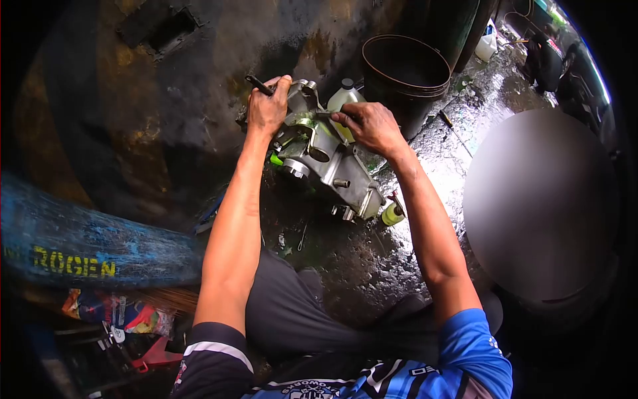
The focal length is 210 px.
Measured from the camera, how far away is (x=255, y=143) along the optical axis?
0.313 m

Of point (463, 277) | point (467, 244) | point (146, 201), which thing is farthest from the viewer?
point (467, 244)

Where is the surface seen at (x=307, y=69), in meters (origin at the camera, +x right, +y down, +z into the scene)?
(-0.016, -0.475, 0.618)

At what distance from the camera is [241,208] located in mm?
305

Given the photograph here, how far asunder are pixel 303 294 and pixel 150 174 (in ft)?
1.846

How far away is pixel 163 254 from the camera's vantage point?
0.489m

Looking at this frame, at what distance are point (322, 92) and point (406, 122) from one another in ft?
1.229

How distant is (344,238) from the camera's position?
0.735 meters

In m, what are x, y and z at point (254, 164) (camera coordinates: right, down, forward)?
(-0.092, -0.062, 0.317)

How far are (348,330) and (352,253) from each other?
35.9 cm

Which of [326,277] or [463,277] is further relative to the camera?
[326,277]

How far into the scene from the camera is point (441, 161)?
0.741 metres

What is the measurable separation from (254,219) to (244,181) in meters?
0.062

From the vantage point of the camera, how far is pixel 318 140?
14.48 inches

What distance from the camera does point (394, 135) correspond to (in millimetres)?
301

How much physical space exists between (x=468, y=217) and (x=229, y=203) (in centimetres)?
87.6

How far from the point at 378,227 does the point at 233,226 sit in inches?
22.42

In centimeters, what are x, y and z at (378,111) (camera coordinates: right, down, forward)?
(10.8, -15.1, 29.9)

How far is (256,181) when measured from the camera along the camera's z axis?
0.322m

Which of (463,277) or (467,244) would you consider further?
(467,244)

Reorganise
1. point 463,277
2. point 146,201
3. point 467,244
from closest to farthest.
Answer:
1. point 463,277
2. point 146,201
3. point 467,244

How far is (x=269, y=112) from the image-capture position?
0.996 ft
